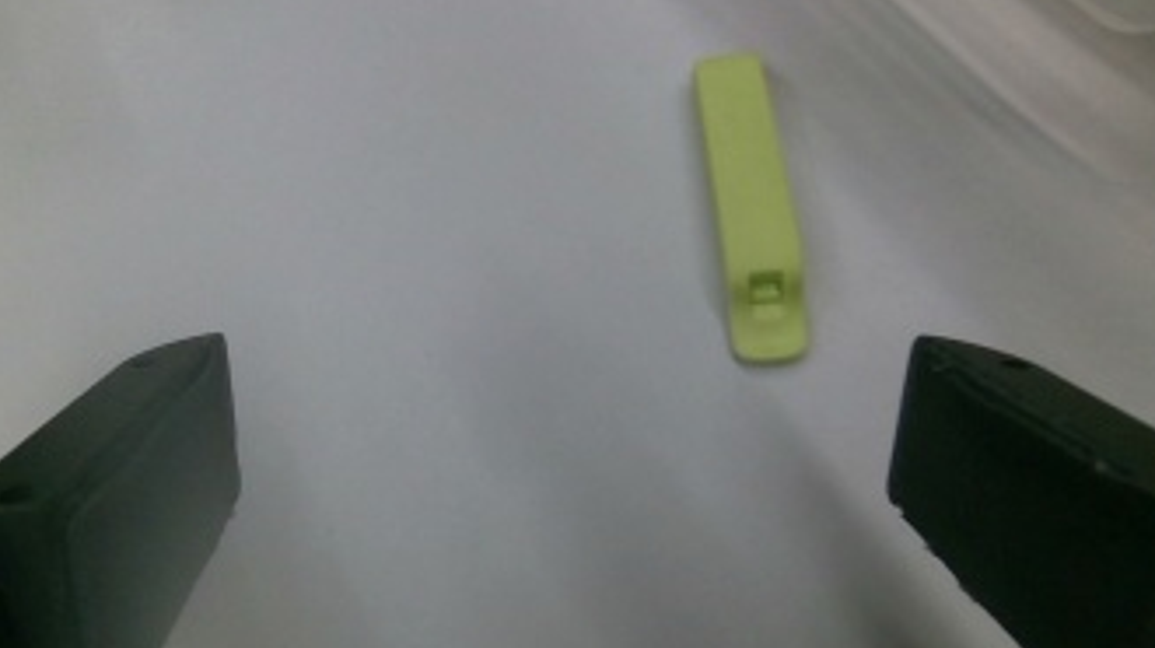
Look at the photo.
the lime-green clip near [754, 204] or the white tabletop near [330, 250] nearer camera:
The lime-green clip.
